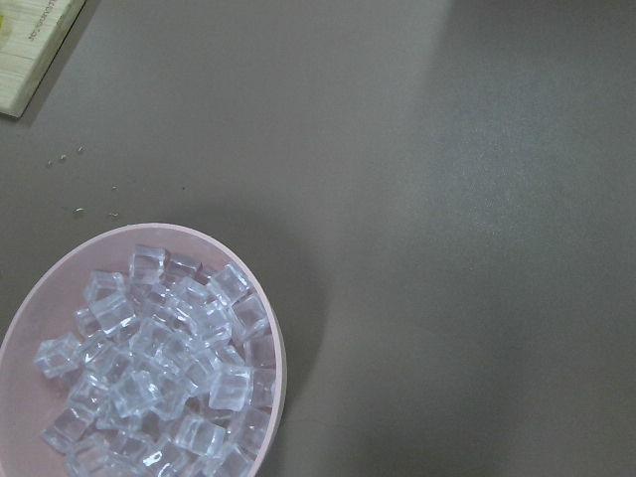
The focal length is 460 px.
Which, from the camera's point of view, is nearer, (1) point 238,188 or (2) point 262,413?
(2) point 262,413

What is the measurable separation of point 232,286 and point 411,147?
0.194 metres

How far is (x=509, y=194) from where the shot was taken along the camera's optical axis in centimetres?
36.2

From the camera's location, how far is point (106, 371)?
0.326 meters

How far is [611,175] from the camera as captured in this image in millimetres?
349

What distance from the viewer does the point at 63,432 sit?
0.321 m

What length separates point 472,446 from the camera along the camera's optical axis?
1.038 feet

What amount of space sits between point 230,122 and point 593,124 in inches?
12.34

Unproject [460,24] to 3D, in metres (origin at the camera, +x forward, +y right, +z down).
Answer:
(0.417, 0.128, -0.193)

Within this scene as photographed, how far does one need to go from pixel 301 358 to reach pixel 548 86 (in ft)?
0.985

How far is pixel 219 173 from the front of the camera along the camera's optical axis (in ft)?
1.398

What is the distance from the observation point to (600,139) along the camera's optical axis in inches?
14.11

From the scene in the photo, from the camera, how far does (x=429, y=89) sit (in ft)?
1.325

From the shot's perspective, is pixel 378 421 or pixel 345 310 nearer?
pixel 378 421

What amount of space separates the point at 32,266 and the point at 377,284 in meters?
0.333

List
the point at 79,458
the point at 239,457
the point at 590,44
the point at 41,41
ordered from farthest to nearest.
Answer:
the point at 41,41 → the point at 590,44 → the point at 79,458 → the point at 239,457

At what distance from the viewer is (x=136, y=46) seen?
0.498 m

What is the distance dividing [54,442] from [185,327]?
4.73 inches

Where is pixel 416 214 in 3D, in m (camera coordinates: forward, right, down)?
(0.374, 0.079, -0.019)

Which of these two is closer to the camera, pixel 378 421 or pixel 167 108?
pixel 378 421

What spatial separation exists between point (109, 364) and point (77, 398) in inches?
1.31

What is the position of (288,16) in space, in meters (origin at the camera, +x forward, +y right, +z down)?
(0.463, -0.031, -0.222)

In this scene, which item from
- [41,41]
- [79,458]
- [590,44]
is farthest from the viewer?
[41,41]
